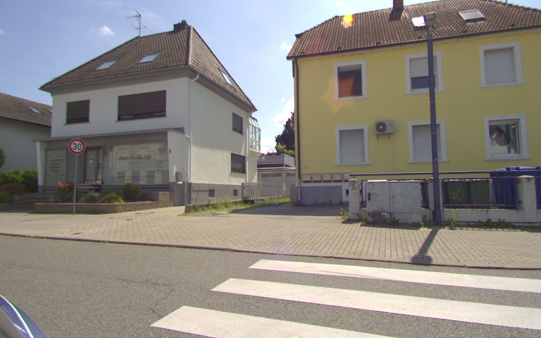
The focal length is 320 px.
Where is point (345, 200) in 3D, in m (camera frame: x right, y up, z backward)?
(3.44, -1.39, -14.62)

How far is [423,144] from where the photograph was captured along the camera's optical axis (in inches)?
551

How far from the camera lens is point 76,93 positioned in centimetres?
2011

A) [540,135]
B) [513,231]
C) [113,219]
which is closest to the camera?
[513,231]

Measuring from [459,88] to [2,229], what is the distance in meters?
17.3

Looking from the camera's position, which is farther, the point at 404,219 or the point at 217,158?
the point at 217,158

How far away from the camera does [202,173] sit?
62.4 feet

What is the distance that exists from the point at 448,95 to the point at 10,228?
54.9 ft

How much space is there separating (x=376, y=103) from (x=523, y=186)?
746 centimetres

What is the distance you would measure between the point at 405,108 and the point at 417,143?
1.62 metres

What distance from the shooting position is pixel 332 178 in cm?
1487

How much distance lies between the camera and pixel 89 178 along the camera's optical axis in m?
19.5

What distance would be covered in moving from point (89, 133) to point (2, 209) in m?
6.24

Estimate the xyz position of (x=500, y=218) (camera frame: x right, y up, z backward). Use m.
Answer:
(5.84, -1.22, -8.04)

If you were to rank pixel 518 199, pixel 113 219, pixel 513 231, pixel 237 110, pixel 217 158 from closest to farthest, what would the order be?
pixel 513 231 → pixel 518 199 → pixel 113 219 → pixel 217 158 → pixel 237 110

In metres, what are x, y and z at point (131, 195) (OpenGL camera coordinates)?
(-6.37, -1.16, -14.59)

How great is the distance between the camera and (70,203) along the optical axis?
13.7 meters

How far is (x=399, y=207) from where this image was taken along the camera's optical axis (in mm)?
8504

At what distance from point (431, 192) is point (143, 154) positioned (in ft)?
47.7

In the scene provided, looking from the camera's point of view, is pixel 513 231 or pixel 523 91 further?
pixel 523 91

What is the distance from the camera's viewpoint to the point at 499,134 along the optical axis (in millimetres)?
13243

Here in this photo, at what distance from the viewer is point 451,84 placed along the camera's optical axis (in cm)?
1370

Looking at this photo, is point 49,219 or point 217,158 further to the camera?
point 217,158
